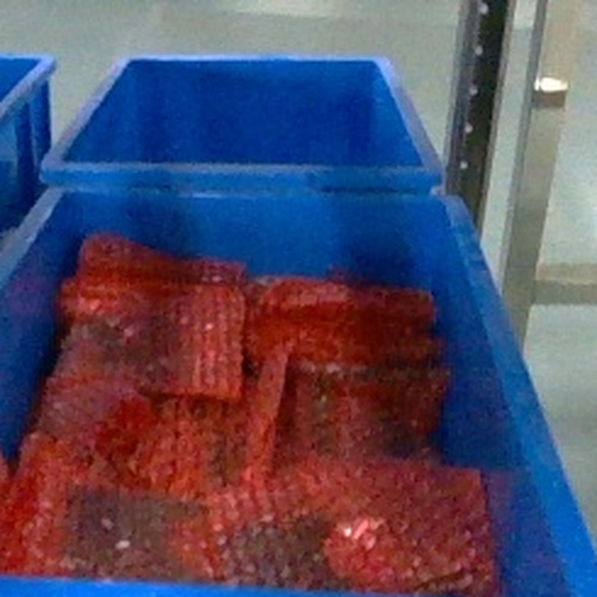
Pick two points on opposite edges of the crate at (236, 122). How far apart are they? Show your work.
Actual span ≈ 34.3 cm
Endpoints: (77, 121), (420, 125)
Span in pixels = √((420 − 77)² + (125 − 121)²) = 343 px
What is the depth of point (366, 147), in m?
1.260
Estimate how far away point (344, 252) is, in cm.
83.6
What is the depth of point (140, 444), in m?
0.620
